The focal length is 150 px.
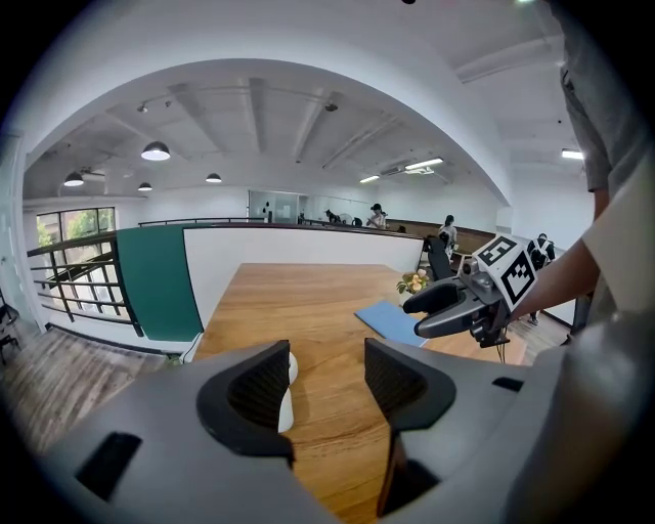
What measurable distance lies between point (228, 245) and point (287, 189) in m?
5.64

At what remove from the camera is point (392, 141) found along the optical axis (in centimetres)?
343.0

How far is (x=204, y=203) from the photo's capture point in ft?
15.34

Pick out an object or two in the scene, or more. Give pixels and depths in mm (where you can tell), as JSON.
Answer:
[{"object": "blue notebook", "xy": [389, 319], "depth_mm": 455}, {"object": "green panel", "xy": [160, 281]}, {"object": "white fan", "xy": [287, 417]}, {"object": "small potted plant", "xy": [413, 281], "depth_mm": 524}]

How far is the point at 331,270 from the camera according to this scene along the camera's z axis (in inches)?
35.57

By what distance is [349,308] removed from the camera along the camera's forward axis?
52.8cm

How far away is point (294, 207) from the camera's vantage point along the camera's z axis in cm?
596.2

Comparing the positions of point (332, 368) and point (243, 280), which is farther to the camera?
point (243, 280)

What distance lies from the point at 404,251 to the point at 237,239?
4.172ft

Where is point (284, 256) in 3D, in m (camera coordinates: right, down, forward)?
(-0.258, -0.044, 0.934)

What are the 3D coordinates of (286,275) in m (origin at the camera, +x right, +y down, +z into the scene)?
(-0.198, 0.062, 0.754)

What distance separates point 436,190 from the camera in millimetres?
4276

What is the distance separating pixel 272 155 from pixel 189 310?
6197 mm

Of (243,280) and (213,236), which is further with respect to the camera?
(213,236)

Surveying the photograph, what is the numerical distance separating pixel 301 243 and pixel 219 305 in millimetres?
603

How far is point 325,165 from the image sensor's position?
549.5 centimetres

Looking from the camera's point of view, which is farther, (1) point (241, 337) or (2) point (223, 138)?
(2) point (223, 138)

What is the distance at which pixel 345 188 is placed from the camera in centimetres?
630.4
